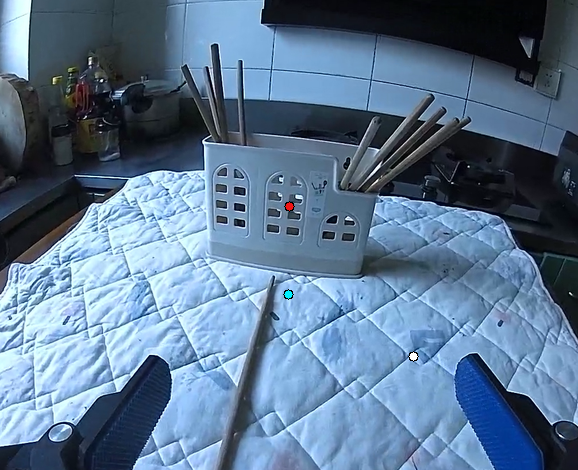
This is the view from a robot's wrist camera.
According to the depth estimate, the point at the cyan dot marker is fifteen inches from the camera.
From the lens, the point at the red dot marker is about fifteen inches away.
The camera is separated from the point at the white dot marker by twelve inches.
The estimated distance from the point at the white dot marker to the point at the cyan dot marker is six inches.
